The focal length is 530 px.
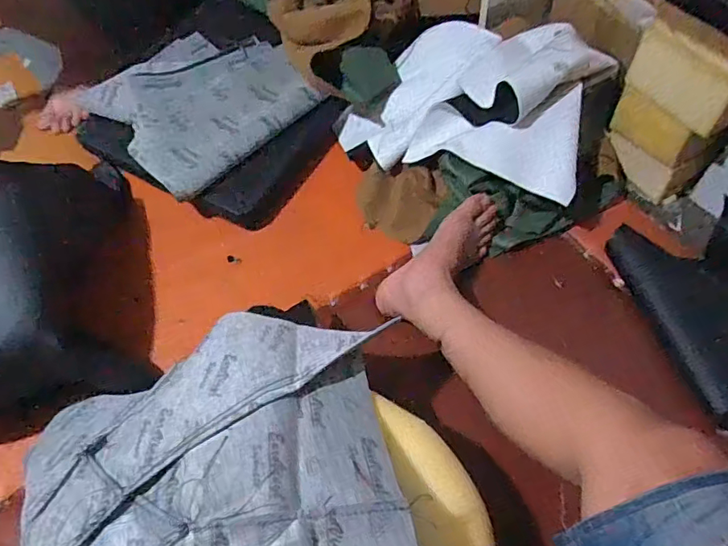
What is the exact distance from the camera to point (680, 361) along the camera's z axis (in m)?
0.748

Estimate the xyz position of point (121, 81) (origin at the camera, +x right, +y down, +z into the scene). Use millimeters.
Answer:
(-454, -353, 990)

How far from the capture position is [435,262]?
0.782 m

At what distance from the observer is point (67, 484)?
19.52 inches

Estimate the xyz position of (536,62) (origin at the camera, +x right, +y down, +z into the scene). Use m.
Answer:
(0.242, -0.294, 0.783)

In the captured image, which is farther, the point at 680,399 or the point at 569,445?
the point at 680,399

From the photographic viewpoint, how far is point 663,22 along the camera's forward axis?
0.713m

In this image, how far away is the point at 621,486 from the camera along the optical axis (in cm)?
48.1

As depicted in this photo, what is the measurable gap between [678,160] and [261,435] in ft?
2.328

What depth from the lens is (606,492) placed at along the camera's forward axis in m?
0.487

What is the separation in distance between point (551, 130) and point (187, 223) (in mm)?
599

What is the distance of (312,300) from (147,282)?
275 mm

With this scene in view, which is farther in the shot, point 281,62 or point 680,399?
point 281,62

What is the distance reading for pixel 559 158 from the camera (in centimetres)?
78.9

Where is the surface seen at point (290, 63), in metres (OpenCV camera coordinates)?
(-0.134, -0.375, 0.978)

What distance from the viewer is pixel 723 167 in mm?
810

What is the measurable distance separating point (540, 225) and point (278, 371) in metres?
0.493

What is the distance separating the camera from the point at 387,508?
44.7cm

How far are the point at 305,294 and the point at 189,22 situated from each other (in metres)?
0.634

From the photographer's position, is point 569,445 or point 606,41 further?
point 606,41

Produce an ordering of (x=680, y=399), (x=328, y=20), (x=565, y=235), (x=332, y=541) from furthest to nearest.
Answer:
(x=328, y=20) → (x=565, y=235) → (x=680, y=399) → (x=332, y=541)

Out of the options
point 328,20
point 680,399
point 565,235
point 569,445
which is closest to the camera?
point 569,445

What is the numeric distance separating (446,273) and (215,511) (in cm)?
47.4
